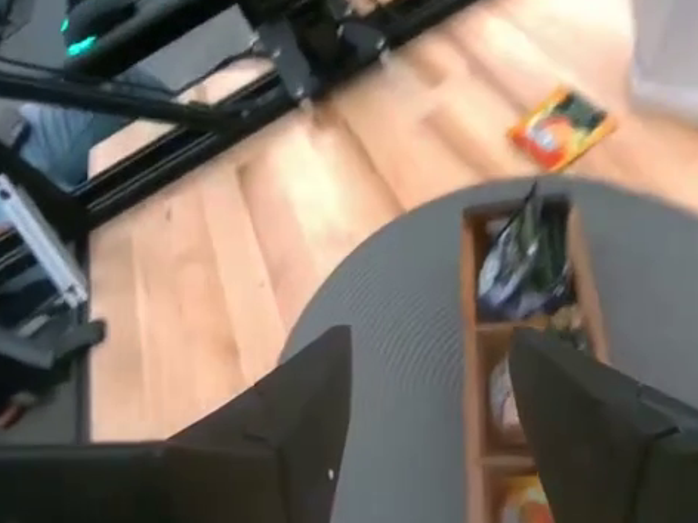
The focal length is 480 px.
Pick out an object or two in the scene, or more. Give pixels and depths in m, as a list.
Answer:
- dark packet [516,262]: 0.276 m

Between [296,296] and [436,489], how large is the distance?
0.652 feet

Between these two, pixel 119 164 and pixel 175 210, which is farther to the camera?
pixel 119 164

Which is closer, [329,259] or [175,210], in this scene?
[329,259]

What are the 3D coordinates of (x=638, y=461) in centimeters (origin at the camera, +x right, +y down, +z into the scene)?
(3.8, 2.6, 5.9)

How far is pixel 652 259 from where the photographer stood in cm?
31.3

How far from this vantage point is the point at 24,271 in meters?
0.610

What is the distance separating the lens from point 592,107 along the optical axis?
402mm

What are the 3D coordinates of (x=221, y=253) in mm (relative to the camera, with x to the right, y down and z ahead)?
(-126, -8, 492)

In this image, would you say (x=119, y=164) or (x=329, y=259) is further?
(x=119, y=164)

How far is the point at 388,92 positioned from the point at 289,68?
0.129 meters

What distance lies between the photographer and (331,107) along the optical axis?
1.819 ft

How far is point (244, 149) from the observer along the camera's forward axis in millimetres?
575

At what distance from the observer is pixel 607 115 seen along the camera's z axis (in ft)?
1.283

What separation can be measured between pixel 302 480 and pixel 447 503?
26.0 centimetres

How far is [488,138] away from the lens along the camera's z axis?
43.5 cm

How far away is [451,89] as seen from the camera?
492mm

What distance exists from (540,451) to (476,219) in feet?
0.796
